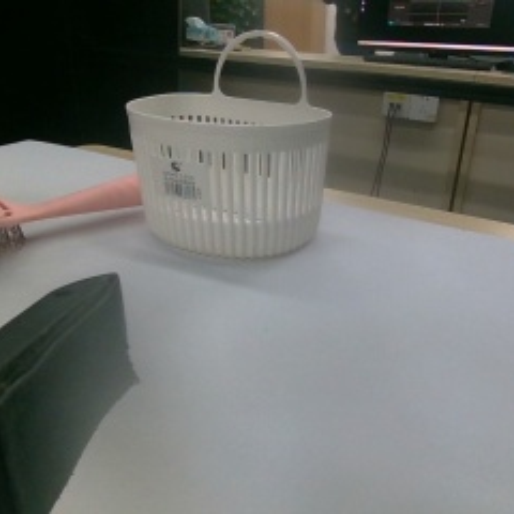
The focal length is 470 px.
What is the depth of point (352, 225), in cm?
41.6
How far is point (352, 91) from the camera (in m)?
1.487
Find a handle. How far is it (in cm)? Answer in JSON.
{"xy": [266, 35], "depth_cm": 37.9}
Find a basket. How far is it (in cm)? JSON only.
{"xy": [232, 153], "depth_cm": 30.6}
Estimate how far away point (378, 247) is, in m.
0.379
